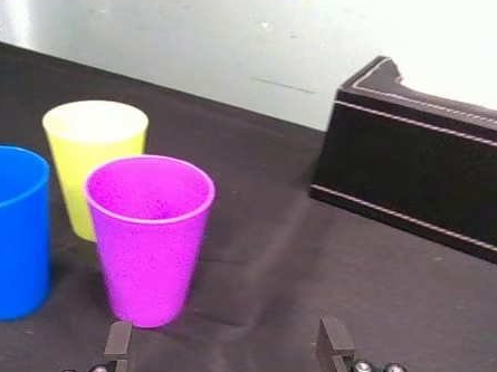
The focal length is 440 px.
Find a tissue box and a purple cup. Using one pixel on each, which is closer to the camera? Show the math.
Tissue box: at (456, 173), depth ≈ 30.5 cm
Purple cup: at (147, 201), depth ≈ 25.5 cm
Compare the depths: 25.5 < 30.5
Closer: purple cup
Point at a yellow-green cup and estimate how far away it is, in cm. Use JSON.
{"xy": [98, 141], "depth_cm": 25.1}
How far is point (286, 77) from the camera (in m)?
0.741
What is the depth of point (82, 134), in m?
0.301
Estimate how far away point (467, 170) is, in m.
0.300
